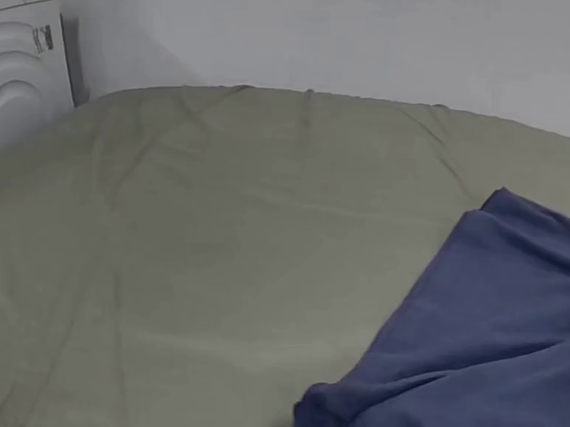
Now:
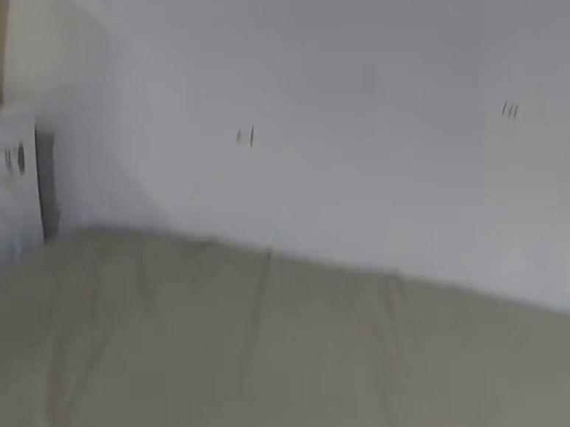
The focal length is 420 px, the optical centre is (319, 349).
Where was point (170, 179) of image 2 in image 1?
[202, 37]
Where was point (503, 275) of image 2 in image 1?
[546, 111]
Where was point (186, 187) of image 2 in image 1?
[219, 42]
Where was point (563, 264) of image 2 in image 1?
out of view
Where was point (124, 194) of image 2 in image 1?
[155, 59]
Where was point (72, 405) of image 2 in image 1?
[119, 196]
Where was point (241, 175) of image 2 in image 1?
[275, 24]
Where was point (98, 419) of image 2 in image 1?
[149, 199]
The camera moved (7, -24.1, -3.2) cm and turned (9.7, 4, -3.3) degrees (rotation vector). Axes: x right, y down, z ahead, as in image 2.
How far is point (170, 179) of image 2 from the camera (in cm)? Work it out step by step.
Match in image 1: (202, 37)
Lens distortion: too large to triangulate
Depth ≈ 106.9 cm
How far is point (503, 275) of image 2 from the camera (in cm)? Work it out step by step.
Match in image 1: (546, 111)
Lens distortion: too large to triangulate
Depth ≈ 109.2 cm
